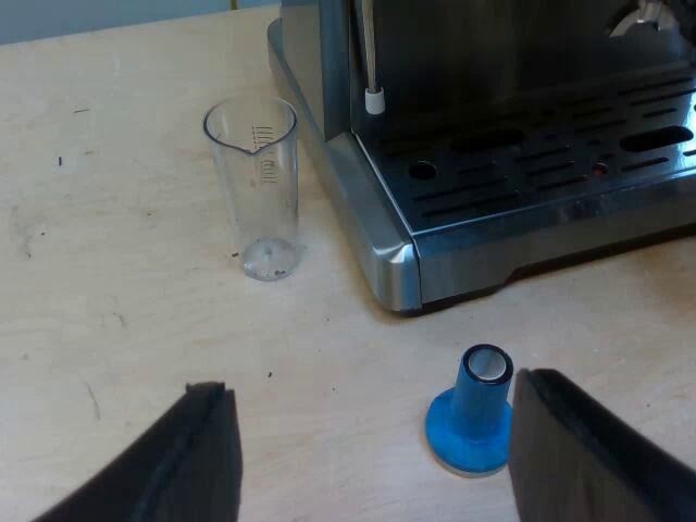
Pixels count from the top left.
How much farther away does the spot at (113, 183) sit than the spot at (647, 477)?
Approximately 43.3 centimetres
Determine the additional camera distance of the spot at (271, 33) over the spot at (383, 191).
Approximately 15.1 centimetres
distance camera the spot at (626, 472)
Approximately 8.1 centimetres
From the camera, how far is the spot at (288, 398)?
Approximately 38.3 centimetres
